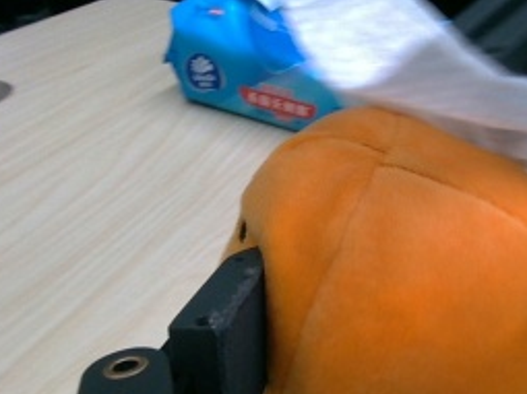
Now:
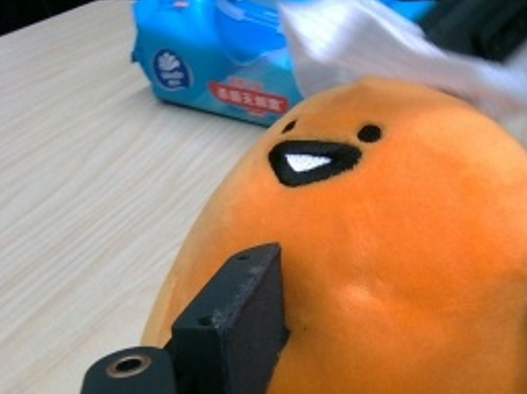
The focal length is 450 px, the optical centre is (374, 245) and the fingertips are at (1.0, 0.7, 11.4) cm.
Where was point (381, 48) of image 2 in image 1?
[432, 74]
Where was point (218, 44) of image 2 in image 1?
[252, 52]
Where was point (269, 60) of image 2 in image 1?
[301, 70]
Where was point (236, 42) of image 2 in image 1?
[270, 51]
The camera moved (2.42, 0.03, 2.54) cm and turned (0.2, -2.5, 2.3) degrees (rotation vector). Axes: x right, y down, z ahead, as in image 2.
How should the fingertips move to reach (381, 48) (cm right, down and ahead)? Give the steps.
Match in image 1: (432, 74)
Lens distortion: small
Without the rotation = (432, 74) rotated by (-0.2, 2.5, -2.3) degrees = (445, 72)
Parallax in x = 445 - 381 = 64 px
Pixels from centre = 445 - 374 = 71 px
Depth = (focal length · move right - pixels from centre · move ahead) / parallax = (450 · 2.42 - 71 · 2.54) / 64 = (1089 - 180.34) / 64 = 908.66 / 64 = 14.2 cm
Right of the camera = (x - centre x) · depth / focal length = (381 - 374) · 14.2 / 450 = 0.2 cm
Down from the camera = (y - centre y) · depth / focal length = (48 - 245) · 14.2 / 450 = -6.2 cm
From the fingertips = (right, down, depth) - fingertips = (0.2, -6.2, 14.2) - (1.0, 0.7, 11.4) = (-0.8, -6.9, 2.8) cm
Is that point where the fingertips would close? no
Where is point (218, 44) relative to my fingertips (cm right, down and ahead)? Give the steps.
Match in image 1: (252, 52)
Lens distortion: small
Without the rotation = (252, 52) rotated by (-0.2, 2.5, -2.3) degrees = (266, 61)
Parallax in x = 266 - 218 = 48 px
Pixels from centre = 266 - 374 = -108 px
Depth = (focal length · move right - pixels from centre · move ahead) / parallax = (450 · 2.42 - (-108) · 2.54) / 48 = (1089 - (-274.32)) / 48 = 1363.32 / 48 = 28.4 cm
Right of the camera ≈ -9.9 cm
Down from the camera ≈ -12.8 cm
From the fingertips = (right, down, depth) - fingertips = (-9.9, -12.8, 28.4) - (1.0, 0.7, 11.4) = (-10.9, -13.5, 17.0) cm
Is that point where the fingertips would close? no
